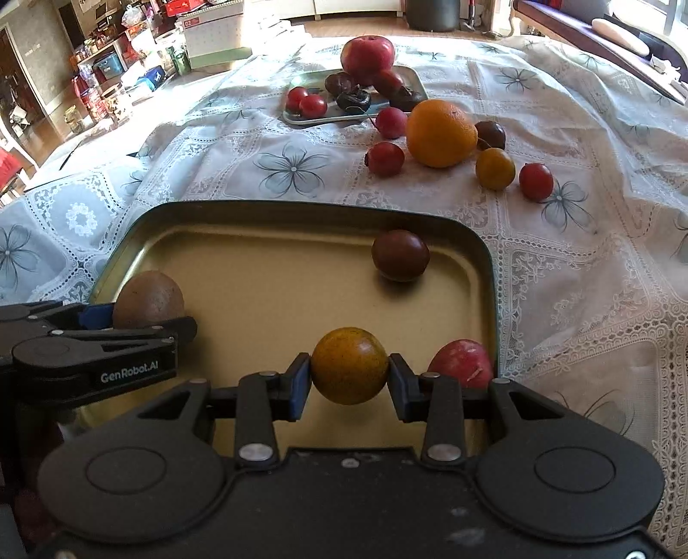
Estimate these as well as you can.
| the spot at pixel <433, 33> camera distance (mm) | 1645 |
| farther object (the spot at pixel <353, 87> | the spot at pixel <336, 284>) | spot at pixel <353, 87> |
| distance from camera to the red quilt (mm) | Not in this picture |
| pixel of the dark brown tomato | <400, 255> |
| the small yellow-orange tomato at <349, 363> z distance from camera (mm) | 120 |
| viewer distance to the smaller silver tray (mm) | 354 |
